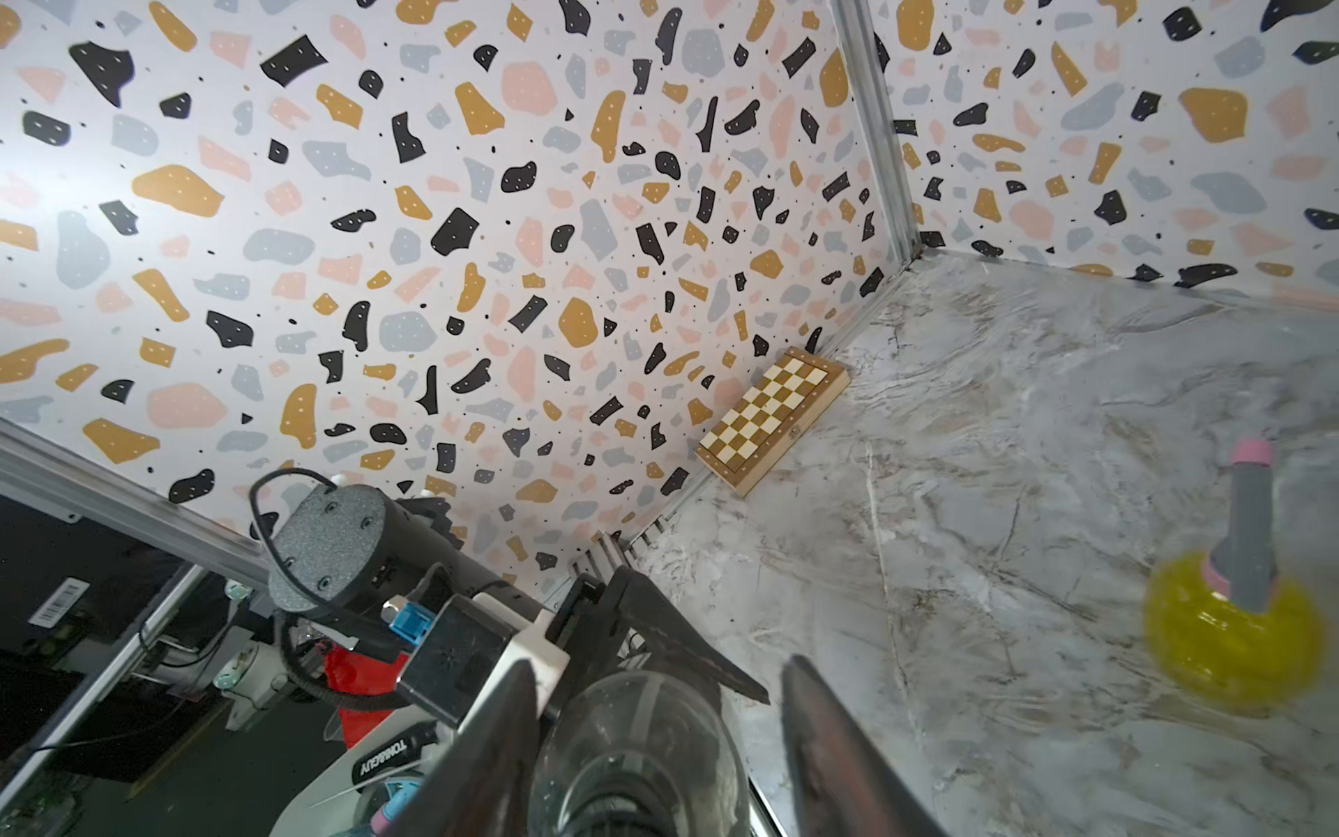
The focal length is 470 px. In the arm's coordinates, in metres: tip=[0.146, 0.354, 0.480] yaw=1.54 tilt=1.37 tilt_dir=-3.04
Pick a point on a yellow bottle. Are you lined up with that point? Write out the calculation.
Yellow bottle: pixel (1206, 637)
Spot straight below the gripper: below the picture
Error right in the picture ≈ 0.205 m
Error up in the picture ≈ 0.115 m
Picture right, in the arm's axes = (cos(yaw), sin(yaw)) = (cos(1.54), sin(1.54)) = (0.031, 1.000)
Picture up, in the arm's axes = (-sin(yaw), cos(yaw)) = (-1.000, 0.031)
Move = error right * picture right + error up * picture up = 0.205 * (0.031, 1.000) + 0.115 * (-1.000, 0.031) = (-0.109, 0.209) m
Target = tip + move = (0.146, 0.354) + (-0.109, 0.209) = (0.037, 0.563) m
Distance to move = sqrt((-0.109)^2 + 0.209^2) = 0.236 m
Lined up (within 0.02 m)? 0.236 >= 0.02, so no
